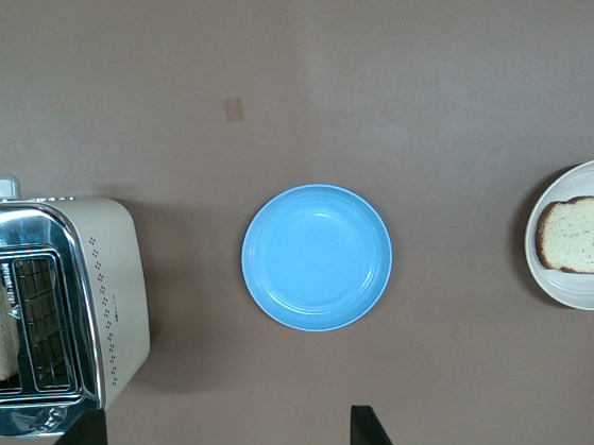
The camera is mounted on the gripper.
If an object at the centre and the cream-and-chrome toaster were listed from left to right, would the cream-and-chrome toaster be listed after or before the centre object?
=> Before
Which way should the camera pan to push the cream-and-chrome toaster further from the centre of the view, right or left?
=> Right
